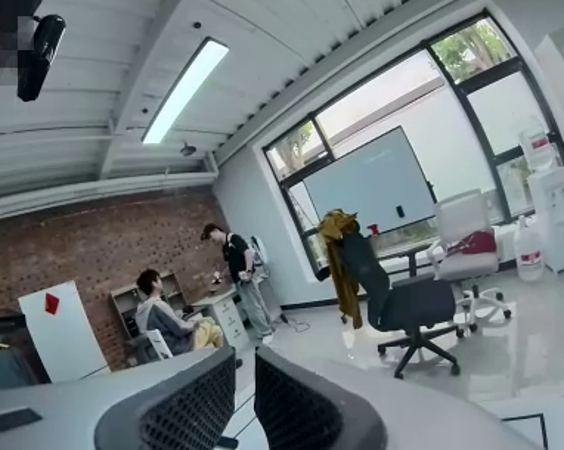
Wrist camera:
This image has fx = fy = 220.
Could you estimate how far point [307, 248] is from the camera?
3.44 m
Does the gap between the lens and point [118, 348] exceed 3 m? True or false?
False
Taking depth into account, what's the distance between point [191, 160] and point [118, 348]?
2.94 m
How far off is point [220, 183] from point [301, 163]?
1.46 m
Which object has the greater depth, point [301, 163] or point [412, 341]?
Point [301, 163]
